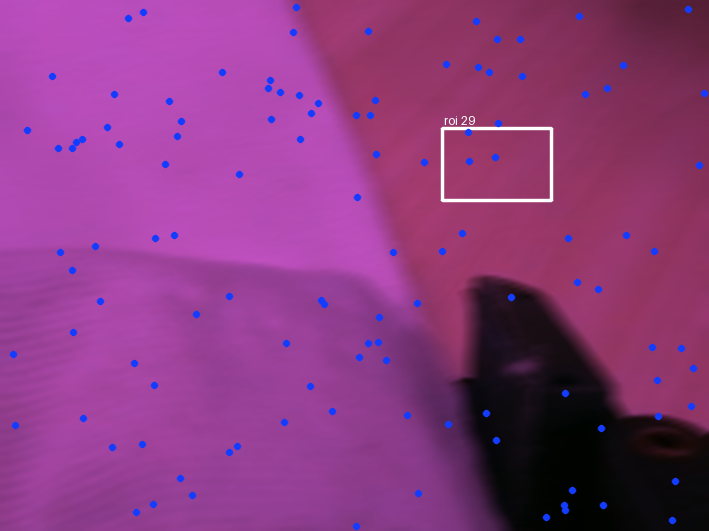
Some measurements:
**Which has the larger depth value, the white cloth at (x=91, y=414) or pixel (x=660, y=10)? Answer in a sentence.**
Between the white cloth at (x=91, y=414) and pixel (x=660, y=10), the greater distance from the camera belongs to pixel (x=660, y=10).

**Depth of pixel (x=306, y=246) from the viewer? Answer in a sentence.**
Pixel (x=306, y=246) has a depth from the camera of 12.1 cm.

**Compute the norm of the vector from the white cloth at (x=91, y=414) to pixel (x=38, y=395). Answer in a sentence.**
The distance from the white cloth at (x=91, y=414) to pixel (x=38, y=395) is 0.8 cm.

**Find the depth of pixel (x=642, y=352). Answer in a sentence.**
Pixel (x=642, y=352) appears at a camera distance of 13.7 cm.

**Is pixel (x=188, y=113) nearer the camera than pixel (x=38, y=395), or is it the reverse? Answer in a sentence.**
When pixel (x=188, y=113) and pixel (x=38, y=395) are compared by distance to the camera, the closer is pixel (x=38, y=395).

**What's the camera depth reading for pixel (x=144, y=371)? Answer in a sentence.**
The depth at pixel (x=144, y=371) is 7.1 cm.

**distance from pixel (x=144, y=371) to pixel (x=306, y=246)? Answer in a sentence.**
The distance of pixel (x=144, y=371) from pixel (x=306, y=246) is about 5.4 cm.

